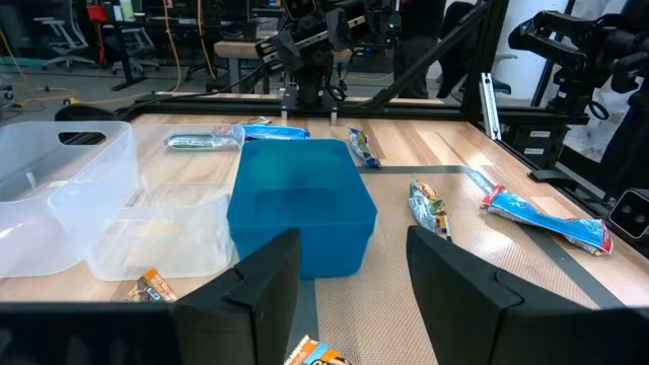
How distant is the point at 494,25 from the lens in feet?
2.173

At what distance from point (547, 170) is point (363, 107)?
382mm

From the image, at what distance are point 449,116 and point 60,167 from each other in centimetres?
72.6

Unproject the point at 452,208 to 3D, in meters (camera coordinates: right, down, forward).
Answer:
(0.162, 0.029, 0.423)

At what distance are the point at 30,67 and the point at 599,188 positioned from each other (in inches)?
238.50

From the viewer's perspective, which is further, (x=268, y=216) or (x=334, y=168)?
(x=334, y=168)

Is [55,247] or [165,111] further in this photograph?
[165,111]

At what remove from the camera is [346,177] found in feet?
1.332

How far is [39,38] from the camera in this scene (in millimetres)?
3914

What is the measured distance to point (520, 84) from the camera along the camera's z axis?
3170 millimetres

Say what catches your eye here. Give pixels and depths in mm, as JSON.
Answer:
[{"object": "teal tray", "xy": [295, 206], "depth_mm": 414}]

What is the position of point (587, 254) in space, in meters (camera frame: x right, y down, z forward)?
(0.282, 0.075, 0.352)

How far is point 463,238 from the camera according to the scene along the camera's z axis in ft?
1.205

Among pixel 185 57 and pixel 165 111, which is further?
pixel 185 57

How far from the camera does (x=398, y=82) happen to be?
72.4 centimetres

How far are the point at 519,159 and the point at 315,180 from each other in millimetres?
377

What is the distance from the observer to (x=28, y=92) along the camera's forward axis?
3325 mm

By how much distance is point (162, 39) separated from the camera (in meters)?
3.855
